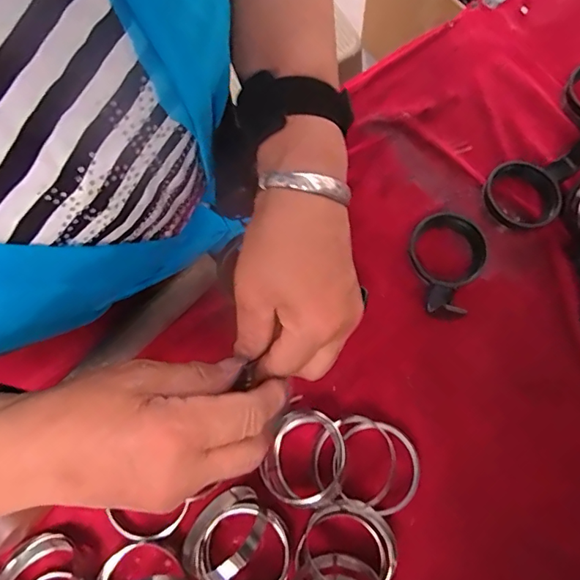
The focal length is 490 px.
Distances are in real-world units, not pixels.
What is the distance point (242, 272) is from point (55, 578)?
0.328m

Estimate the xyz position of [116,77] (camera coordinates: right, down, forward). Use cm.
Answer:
(-7.1, -8.7, 19.9)

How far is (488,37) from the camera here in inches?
21.16

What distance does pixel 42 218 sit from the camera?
0.709 ft

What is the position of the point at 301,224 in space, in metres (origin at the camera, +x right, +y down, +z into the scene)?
(0.006, -0.034, 0.250)

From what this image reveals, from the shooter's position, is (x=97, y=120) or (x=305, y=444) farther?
(x=305, y=444)

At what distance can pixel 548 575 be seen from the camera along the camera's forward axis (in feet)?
1.308

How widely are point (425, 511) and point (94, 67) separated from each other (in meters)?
0.405

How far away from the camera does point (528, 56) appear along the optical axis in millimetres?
535

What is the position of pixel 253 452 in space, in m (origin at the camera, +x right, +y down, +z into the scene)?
(-0.018, 0.083, 0.256)

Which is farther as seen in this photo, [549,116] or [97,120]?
[549,116]

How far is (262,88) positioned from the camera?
0.262m

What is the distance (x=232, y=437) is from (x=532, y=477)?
0.309 m

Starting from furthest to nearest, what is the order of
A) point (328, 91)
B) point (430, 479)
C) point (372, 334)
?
1. point (372, 334)
2. point (430, 479)
3. point (328, 91)

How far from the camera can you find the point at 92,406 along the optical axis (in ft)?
0.751

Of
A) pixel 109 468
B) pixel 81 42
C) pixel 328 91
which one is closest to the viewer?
pixel 81 42

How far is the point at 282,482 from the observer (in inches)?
16.68

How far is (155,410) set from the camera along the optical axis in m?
0.230

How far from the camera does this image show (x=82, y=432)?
0.227 meters

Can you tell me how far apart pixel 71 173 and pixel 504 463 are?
1.331ft

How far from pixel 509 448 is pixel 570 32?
1.540 feet

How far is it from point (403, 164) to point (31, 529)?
47.0cm
